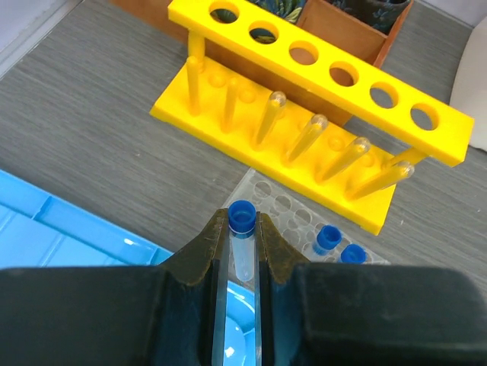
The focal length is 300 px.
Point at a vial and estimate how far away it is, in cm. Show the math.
Pixel: (329, 238)
Edges: (316, 238), (331, 249)
Apparent size = sqrt((331 - 316)^2 + (249 - 238)^2) = 19 px
Physical size ≈ 1.1 cm
Depth = focal length * physical size / apparent size = 300 * 1.1 / 19 = 17.4 cm
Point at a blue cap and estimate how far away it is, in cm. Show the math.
Pixel: (240, 210)
Edges: (242, 200), (242, 232)
Apparent size = 232 - 200 = 32 px
Physical size ≈ 1.6 cm
Depth = focal length * physical size / apparent size = 300 * 1.6 / 32 = 15.0 cm
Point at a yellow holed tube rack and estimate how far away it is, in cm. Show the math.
Pixel: (332, 165)
Edges: (268, 175), (335, 47)
Apparent size = sqrt((335 - 268)^2 + (175 - 47)^2) = 144 px
Physical size ≈ 11.3 cm
Depth = focal length * physical size / apparent size = 300 * 11.3 / 144 = 23.5 cm
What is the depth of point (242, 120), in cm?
26.9
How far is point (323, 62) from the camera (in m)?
0.206
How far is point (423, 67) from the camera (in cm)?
34.4
